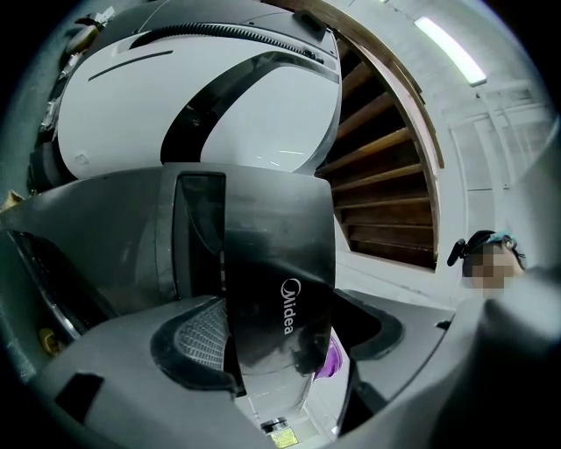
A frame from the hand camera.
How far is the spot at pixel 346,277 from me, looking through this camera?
approx. 2.09 metres

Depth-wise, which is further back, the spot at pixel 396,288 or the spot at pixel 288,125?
the spot at pixel 396,288

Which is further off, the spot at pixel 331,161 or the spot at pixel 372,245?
the spot at pixel 372,245

